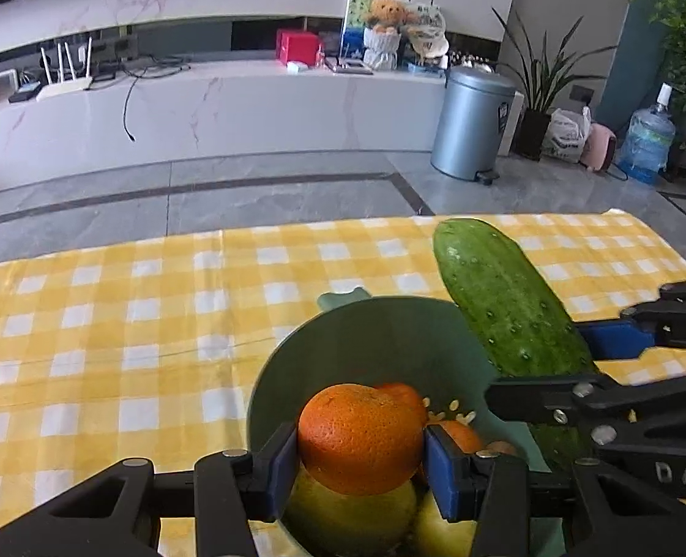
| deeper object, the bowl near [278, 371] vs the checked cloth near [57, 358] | the checked cloth |
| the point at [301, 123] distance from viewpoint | 158 cm |
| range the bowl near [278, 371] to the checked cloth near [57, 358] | 21 cm |
